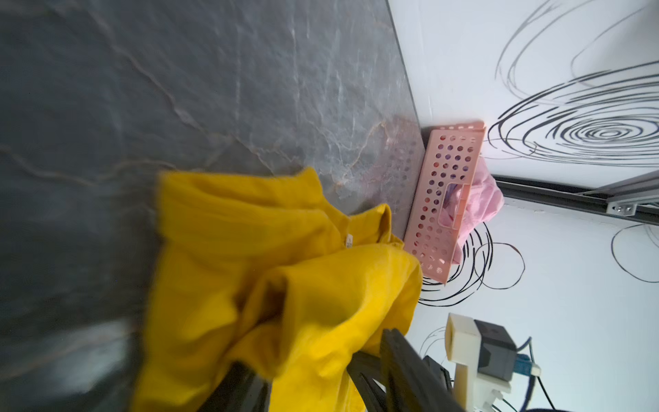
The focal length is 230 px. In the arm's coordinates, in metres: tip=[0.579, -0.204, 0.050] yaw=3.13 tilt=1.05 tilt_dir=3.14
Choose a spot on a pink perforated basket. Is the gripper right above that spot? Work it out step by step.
Pink perforated basket: at (454, 142)
Spot straight below the gripper: (266, 302)
Gap right in the image ≈ 0.387 m
Gap up in the image ≈ 0.007 m
Image right, in the arm's axes = (cos(yaw), sin(yaw)) = (cos(3.13), sin(3.13)) = (-1.000, 0.012)
Image up, in the arm's axes = (-sin(yaw), cos(yaw)) = (-0.012, -1.000)
Move = gap right × image right + gap up × image up = 0.387 × (-1.000, 0.012) + 0.007 × (-0.012, -1.000) = (-0.387, -0.002) m
New position = tip + move = (0.579, -0.204) + (-0.387, -0.002) = (0.192, -0.206) m
Length of the move = √((-0.387)² + (-0.002)²) = 0.387 m
Lined up (within 0.02 m)? 0.387 ≥ 0.02, so no
